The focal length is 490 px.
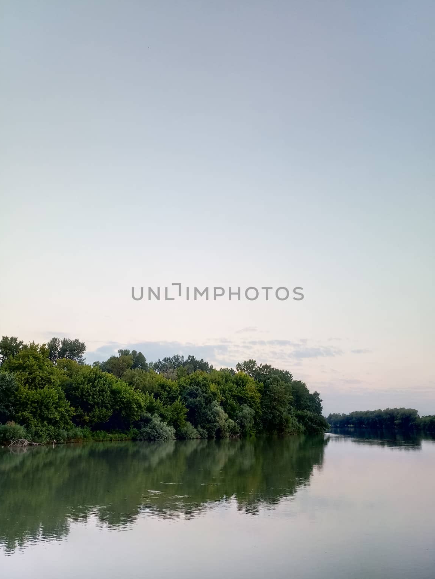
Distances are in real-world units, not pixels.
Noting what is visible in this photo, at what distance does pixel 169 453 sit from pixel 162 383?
22957mm

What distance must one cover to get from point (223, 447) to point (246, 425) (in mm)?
21111

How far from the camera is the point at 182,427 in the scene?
189 ft

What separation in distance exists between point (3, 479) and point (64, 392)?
28018 mm

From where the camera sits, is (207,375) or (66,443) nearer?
(66,443)

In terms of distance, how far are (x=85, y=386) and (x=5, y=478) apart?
2703 cm

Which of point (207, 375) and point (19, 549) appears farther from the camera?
point (207, 375)

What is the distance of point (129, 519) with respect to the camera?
14598 millimetres

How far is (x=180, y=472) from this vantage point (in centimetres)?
2579

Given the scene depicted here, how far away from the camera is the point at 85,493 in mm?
18806

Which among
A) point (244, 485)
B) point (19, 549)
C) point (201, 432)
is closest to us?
point (19, 549)

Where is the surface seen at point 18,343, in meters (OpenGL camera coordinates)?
(-23.37, -6.40, -56.76)

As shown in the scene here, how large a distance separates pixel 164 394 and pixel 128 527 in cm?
4599

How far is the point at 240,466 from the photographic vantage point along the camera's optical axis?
29260mm

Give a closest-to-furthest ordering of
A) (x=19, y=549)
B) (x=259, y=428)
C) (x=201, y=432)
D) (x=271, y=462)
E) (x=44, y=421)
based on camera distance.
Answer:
(x=19, y=549)
(x=271, y=462)
(x=44, y=421)
(x=201, y=432)
(x=259, y=428)

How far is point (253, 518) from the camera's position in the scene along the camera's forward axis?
15.0 metres

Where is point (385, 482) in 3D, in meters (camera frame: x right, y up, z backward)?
(8.39, -9.71, -24.25)

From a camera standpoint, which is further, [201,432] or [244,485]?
[201,432]

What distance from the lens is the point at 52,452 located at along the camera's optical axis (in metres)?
35.7

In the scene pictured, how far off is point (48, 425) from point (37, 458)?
12.8 m

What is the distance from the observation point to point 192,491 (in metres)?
19.8

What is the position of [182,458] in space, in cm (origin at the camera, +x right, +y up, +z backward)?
(-246, -1189, -3400)

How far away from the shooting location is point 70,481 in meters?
21.6
